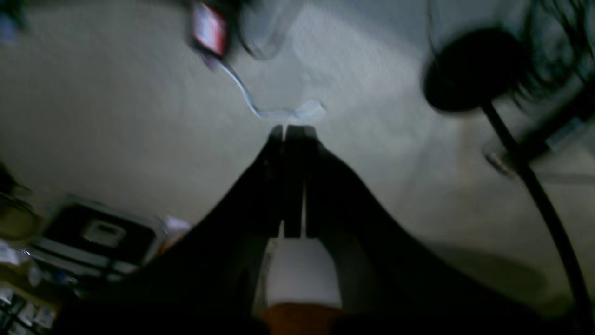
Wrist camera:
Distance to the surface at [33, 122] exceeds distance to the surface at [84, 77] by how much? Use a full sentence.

The range offset of the surface at [33, 122] beyond the surface at [84, 77] is 3.2 inches.

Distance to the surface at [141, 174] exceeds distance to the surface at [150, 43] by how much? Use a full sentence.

The range offset of the surface at [141, 174] beyond the surface at [150, 43] is 7.3 inches.

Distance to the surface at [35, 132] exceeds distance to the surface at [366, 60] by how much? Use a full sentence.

The range offset of the surface at [35, 132] beyond the surface at [366, 60] is 7.0 inches.

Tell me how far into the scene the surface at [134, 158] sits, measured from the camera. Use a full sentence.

In this image, the depth of the surface at [134, 158] is roughly 18.3 inches.

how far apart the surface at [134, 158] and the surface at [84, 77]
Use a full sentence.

The direct distance between the surface at [134, 158] and the surface at [84, 77] works out to 6.1 inches.

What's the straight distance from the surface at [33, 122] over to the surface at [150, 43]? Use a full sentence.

The straight-line distance between the surface at [33, 122] and the surface at [150, 43] is 12.4 inches.

